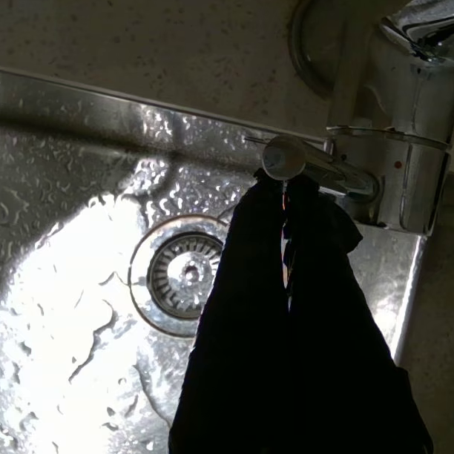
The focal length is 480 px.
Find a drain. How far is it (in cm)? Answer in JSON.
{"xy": [174, 265], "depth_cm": 42.7}
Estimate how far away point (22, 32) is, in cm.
18.9
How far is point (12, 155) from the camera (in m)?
0.376
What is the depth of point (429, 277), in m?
0.469
